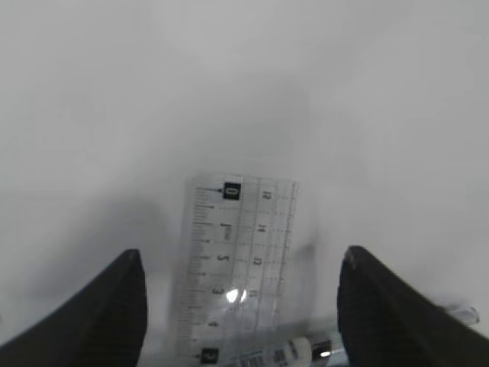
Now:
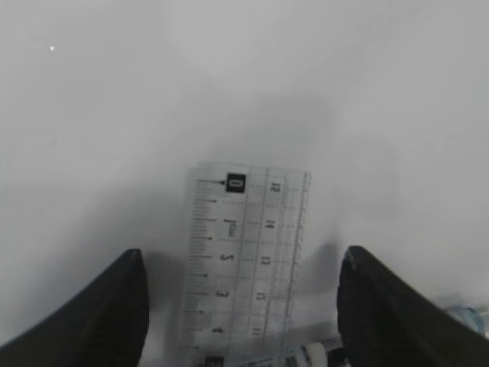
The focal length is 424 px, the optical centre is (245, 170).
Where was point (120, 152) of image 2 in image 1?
[127, 162]
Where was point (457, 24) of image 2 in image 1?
[429, 52]
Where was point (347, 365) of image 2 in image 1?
[329, 358]
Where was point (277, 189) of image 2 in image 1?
[269, 197]
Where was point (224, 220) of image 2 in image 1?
[220, 225]
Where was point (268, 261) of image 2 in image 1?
[259, 262]
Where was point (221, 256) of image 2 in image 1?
[217, 257]
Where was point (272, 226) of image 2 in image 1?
[264, 229]
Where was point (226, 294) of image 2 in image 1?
[222, 291]
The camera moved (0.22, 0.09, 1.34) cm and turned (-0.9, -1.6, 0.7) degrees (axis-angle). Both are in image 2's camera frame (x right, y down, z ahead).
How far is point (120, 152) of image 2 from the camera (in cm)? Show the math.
In image 1: (127, 162)
Lens distortion: small
Corrected for the turn = (127, 162) rotated by (0.9, 1.6, -0.7) degrees = (139, 157)
Disparity in x = 139 - 120 = 19 px
Pixels from centre = 139 - 245 = -106 px
Depth = (focal length * move right - pixels from centre * move ahead) / disparity = (424 * 0.22 - (-106) * 1.34) / 19 = (93.28 - (-142.04)) / 19 = 235.32 / 19 = 12.4 cm
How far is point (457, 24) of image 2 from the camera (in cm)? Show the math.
In image 1: (429, 52)
Lens distortion: small
Corrected for the turn = (429, 52) rotated by (0.9, 1.6, -0.7) degrees = (443, 41)
Disparity in y = 41 - 24 = 17 px
Pixels from centre = 41 - 170 = -129 px
Depth = (focal length * move down - pixels from centre * move ahead) / disparity = (424 * 0.09 - (-129) * 1.34) / 17 = (38.16 - (-172.86)) / 17 = 211.02 / 17 = 12.4 cm
